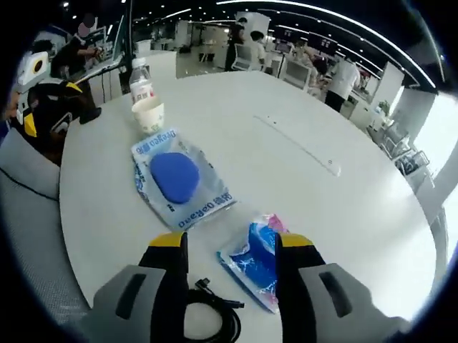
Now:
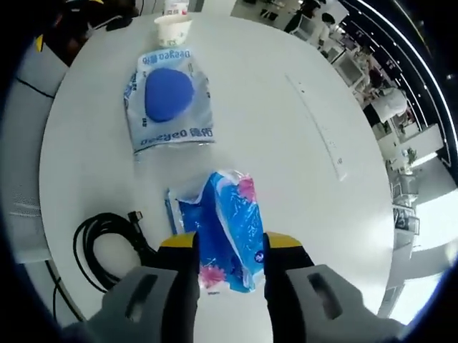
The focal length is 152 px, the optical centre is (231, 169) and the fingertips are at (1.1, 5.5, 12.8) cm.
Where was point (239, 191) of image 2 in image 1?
[271, 228]
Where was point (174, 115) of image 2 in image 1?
[192, 193]
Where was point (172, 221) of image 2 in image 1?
[232, 273]
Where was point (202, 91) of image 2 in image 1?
[203, 163]
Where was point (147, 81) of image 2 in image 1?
[151, 170]
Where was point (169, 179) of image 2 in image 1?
[216, 244]
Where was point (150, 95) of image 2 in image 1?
[162, 182]
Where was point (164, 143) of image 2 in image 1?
[200, 220]
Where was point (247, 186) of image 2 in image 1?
[275, 221]
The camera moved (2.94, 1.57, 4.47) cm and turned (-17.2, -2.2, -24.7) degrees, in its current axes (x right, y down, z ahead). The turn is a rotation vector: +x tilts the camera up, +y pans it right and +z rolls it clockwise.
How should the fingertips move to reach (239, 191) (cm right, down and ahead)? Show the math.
Match in image 1: (271, 228)
Lens distortion: too large to triangulate
Depth by eye ≈ 16.9 cm
Right of the camera ≈ 0.9 cm
Down from the camera ≈ 2.6 cm
From the fingertips = (right, down, depth) - fingertips = (0.9, 2.6, 16.9) - (1.1, 5.5, 12.8) = (-0.2, -2.9, 4.1) cm
Between the fingers? no
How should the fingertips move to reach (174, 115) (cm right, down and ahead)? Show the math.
Match in image 1: (192, 193)
Lens distortion: too large to triangulate
Depth by eye ≈ 18.1 cm
Right of the camera ≈ -7.5 cm
Down from the camera ≈ -7.1 cm
From the fingertips = (right, down, depth) - fingertips = (-7.5, -7.1, 18.1) - (1.1, 5.5, 12.8) = (-8.6, -12.6, 5.3) cm
Between the fingers? no
